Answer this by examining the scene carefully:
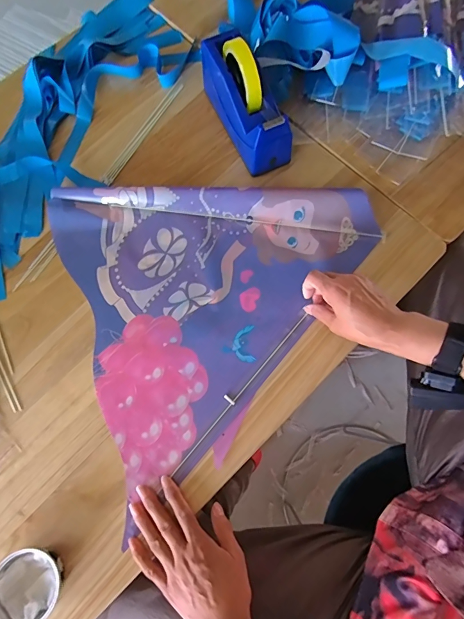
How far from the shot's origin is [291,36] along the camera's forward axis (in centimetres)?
61.4

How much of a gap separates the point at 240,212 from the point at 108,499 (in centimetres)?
45.1

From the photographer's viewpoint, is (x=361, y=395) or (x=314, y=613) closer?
(x=314, y=613)

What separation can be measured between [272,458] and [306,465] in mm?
90

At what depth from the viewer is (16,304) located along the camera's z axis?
57.4 cm

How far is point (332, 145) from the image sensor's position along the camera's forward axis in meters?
0.638

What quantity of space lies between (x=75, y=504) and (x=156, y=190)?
1.523 ft

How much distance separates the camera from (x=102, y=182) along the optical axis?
0.632 meters

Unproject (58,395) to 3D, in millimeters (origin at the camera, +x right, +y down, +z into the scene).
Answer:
(-244, 121, 532)

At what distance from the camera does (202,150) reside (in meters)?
0.656

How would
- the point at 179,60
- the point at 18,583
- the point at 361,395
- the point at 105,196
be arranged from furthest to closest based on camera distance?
the point at 361,395 > the point at 179,60 > the point at 105,196 > the point at 18,583

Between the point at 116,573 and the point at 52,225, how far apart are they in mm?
506

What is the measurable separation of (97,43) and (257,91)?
360mm

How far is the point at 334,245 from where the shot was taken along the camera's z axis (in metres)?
0.589

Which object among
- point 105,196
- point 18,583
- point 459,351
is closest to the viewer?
point 459,351

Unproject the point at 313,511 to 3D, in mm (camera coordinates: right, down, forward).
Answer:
(207, 516, 963)

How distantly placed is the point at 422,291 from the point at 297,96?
392 millimetres

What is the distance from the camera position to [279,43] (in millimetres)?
610

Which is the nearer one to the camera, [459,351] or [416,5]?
[459,351]

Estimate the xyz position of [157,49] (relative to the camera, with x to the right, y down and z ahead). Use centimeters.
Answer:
(-13.5, -47.5, 68.9)

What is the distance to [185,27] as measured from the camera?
74.0cm

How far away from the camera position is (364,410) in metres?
1.051
